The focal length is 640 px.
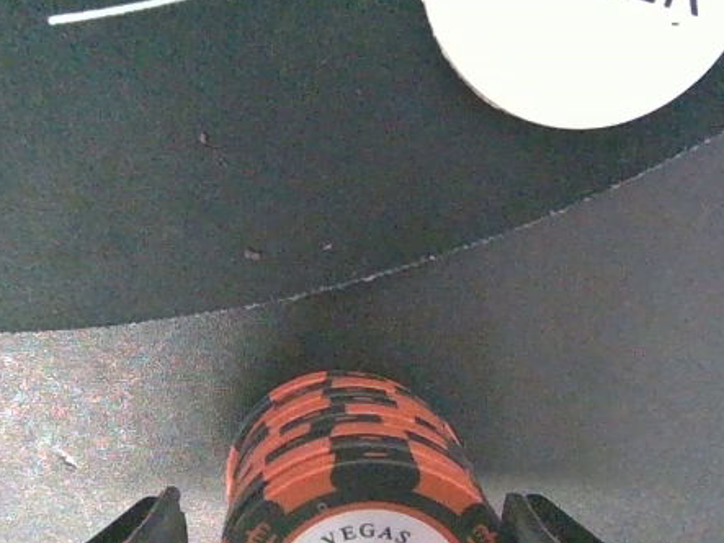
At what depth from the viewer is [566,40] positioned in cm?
9.3

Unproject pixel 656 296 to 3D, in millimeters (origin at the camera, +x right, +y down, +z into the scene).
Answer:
(49, 4, 109)

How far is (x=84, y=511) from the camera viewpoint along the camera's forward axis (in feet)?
0.362

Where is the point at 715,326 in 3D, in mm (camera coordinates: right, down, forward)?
(60, 9, 111)

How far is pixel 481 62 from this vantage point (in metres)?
0.093

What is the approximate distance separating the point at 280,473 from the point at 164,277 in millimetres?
37

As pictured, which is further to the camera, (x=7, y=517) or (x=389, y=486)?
(x=7, y=517)

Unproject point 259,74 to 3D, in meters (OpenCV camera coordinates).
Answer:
(-0.015, -0.029, 0.094)

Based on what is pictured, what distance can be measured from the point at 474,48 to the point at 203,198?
0.045 meters

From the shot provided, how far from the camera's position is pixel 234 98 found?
0.095 metres

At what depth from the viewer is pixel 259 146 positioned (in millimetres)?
97

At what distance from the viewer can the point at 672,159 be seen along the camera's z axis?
0.341ft

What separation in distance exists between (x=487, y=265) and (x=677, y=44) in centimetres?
4.1

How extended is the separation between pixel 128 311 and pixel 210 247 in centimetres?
1.7

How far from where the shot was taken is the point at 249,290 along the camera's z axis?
101mm

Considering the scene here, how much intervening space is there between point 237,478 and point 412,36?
0.070 meters

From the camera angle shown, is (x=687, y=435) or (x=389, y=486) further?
(x=687, y=435)

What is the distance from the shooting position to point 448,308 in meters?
0.107

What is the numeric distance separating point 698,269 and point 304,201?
0.066 m

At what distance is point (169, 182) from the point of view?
9.7 centimetres

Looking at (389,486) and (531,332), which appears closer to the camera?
(389,486)
